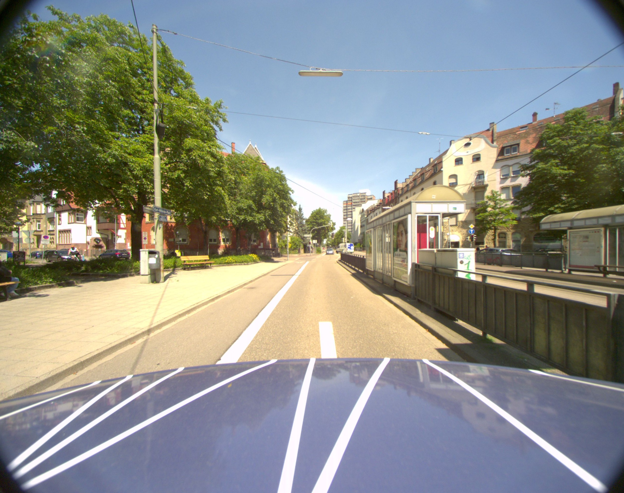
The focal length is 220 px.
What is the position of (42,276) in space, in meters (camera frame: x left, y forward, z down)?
(9.68, 7.82, 0.97)

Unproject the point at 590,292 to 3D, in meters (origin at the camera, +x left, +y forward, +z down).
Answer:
(-9.65, 7.63, 1.53)

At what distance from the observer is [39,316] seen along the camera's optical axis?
4897 millimetres

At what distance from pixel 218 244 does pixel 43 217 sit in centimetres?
4178

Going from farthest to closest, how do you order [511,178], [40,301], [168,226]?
[511,178] → [168,226] → [40,301]

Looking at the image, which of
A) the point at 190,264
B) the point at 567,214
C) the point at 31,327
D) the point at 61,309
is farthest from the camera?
the point at 567,214

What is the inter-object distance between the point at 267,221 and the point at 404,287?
55.9ft

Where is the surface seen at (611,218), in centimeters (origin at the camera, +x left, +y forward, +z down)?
(-1092, 801, -109)

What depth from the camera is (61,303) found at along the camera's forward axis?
590 cm

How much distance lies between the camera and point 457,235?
37442mm

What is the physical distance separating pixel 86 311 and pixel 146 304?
1.17 m

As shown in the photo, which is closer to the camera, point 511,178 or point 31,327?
point 31,327

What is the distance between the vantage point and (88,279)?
10277mm

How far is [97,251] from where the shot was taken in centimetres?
4178

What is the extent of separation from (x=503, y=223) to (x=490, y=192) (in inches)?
200

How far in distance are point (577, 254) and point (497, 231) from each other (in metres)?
29.9

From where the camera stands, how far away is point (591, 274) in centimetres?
973

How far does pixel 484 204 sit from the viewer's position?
108 feet

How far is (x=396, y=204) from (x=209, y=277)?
61168 millimetres

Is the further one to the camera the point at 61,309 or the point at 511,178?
the point at 511,178

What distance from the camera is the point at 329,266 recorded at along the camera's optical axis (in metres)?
19.3

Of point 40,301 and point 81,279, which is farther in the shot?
point 81,279

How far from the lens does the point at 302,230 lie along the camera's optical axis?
56.5 metres
